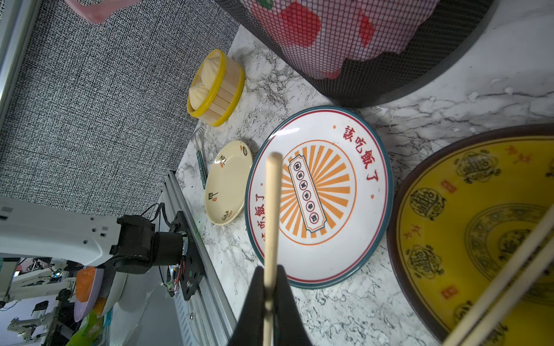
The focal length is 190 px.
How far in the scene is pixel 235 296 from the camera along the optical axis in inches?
11.65

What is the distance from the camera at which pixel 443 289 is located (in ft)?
0.465

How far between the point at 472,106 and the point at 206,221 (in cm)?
42.7

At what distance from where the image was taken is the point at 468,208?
0.145 meters

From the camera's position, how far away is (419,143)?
0.180 m

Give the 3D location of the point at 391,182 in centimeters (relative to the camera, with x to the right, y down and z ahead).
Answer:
(10.5, 1.1, 16.7)

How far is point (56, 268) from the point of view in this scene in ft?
3.033

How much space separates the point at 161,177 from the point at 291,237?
0.603m

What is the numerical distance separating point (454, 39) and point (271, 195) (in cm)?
21.4

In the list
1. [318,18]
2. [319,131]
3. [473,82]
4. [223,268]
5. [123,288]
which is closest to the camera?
[318,18]

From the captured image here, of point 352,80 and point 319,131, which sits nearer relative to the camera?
point 352,80

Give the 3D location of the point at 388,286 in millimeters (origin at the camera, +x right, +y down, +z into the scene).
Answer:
(104, 97, 169)

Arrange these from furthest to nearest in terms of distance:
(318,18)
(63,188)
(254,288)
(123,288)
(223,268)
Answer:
(123,288), (63,188), (223,268), (318,18), (254,288)

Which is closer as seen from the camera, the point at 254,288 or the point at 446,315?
the point at 254,288

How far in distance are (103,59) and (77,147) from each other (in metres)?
0.234

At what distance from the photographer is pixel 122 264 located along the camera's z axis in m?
0.343

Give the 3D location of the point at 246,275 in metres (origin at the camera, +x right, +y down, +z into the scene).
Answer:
(-0.035, 0.150, 0.291)

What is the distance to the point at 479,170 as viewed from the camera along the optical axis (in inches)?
5.67

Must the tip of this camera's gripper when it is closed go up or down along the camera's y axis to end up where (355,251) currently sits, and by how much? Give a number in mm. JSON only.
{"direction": "down", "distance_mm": 21}

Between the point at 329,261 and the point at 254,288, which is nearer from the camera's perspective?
the point at 254,288

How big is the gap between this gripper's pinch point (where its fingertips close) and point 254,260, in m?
0.210

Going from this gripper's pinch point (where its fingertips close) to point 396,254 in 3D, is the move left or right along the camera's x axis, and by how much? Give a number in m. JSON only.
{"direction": "right", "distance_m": 0.103}

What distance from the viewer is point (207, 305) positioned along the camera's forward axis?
1.108ft

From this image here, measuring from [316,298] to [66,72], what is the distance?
698 millimetres

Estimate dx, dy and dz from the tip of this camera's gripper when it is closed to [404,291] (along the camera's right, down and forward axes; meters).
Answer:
(0.102, 0.037, 0.051)

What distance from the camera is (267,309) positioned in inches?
3.03
